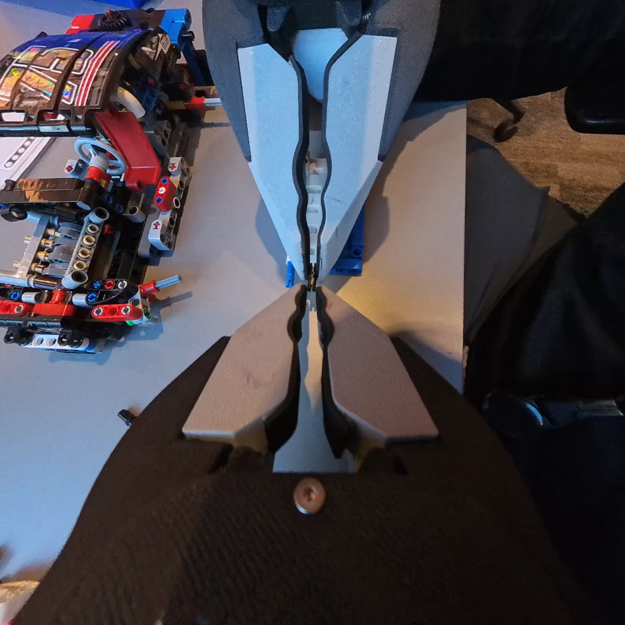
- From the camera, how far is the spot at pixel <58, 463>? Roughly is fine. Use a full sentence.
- In this image, the depth of the spot at pixel <58, 463> is roughly 6 inches.
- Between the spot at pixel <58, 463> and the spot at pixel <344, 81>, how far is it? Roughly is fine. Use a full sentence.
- The 3D distance between the spot at pixel <344, 81> and the spot at pixel <58, 463> comes to 9 inches.
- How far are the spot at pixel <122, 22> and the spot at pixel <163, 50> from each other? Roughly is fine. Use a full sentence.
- The real-world distance between the spot at pixel <122, 22> and the spot at pixel <163, 50> is approximately 2 inches.
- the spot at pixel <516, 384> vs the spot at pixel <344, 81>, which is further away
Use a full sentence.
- Of the spot at pixel <516, 384> and the spot at pixel <344, 81>, the one with the larger depth is the spot at pixel <516, 384>.
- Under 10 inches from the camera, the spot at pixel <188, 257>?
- yes
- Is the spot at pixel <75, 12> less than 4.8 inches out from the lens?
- no
